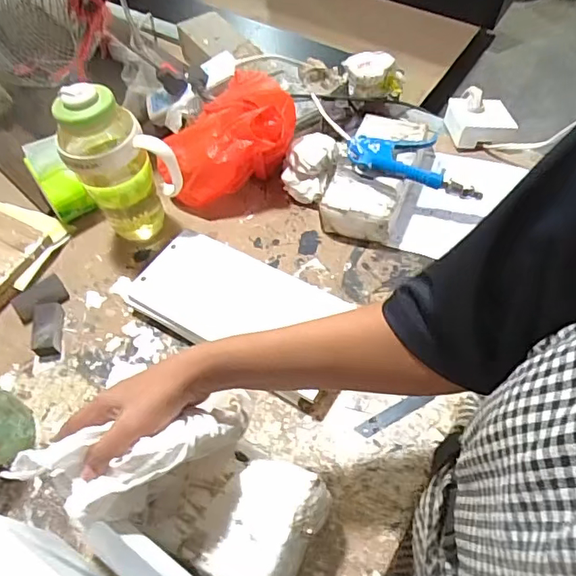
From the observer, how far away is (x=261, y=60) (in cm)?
81.4

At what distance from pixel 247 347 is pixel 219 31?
68.2cm

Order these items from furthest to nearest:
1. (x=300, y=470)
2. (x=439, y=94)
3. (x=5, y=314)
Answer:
(x=439, y=94) → (x=5, y=314) → (x=300, y=470)

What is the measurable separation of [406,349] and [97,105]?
0.46 meters

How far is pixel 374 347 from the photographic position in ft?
1.32

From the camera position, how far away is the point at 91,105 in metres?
0.60

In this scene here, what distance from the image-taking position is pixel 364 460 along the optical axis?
547mm

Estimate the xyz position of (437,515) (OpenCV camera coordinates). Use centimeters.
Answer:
(12.9, 19.6, 44.1)

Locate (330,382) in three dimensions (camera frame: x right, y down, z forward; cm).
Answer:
(3.5, 7.8, 41.8)

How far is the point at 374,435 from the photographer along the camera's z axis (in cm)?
55.9

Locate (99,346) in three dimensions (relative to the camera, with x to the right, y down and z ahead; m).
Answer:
(-0.245, 0.076, 0.665)

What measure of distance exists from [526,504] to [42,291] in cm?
63.4

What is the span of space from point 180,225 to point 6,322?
271 mm

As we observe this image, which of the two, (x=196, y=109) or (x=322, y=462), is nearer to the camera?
(x=322, y=462)

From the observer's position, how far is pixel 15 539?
0.45 meters

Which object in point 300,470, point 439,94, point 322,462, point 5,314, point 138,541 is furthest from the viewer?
point 439,94

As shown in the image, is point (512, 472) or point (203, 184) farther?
point (203, 184)

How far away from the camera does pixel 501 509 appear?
288 millimetres

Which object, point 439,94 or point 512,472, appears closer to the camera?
point 512,472

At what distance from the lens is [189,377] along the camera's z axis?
0.41m

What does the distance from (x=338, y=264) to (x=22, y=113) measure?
0.59m

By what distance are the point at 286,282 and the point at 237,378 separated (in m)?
0.25

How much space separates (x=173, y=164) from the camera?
641 millimetres
